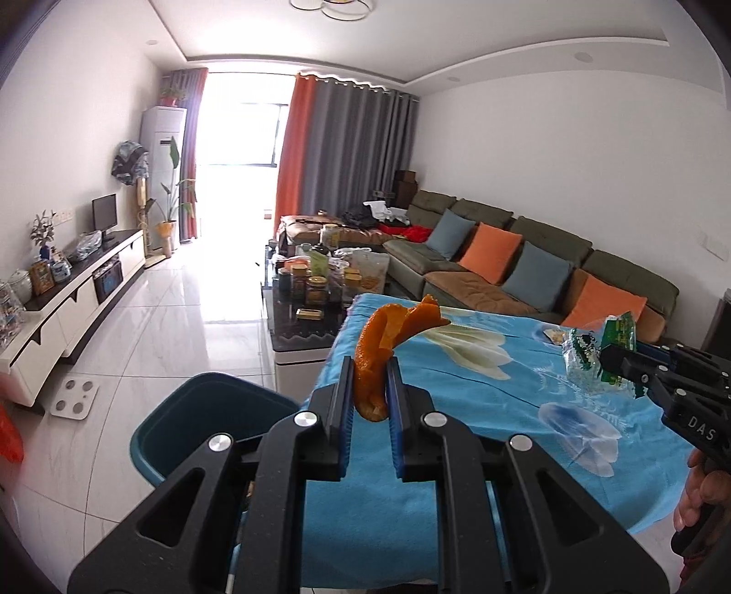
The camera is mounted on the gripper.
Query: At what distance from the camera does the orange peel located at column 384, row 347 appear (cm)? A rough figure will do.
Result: Looks like 12 cm.
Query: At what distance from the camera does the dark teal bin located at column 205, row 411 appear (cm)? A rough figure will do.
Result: Looks like 33 cm.
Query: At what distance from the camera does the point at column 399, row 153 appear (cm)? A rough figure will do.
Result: Looks like 379 cm.
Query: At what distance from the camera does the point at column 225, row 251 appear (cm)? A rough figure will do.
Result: Looks like 301 cm.
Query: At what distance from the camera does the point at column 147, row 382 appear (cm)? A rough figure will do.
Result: Looks like 104 cm.
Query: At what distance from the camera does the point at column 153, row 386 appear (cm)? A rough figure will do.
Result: Looks like 104 cm.
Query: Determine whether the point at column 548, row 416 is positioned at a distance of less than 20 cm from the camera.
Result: No
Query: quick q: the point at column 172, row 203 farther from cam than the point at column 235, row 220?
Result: No
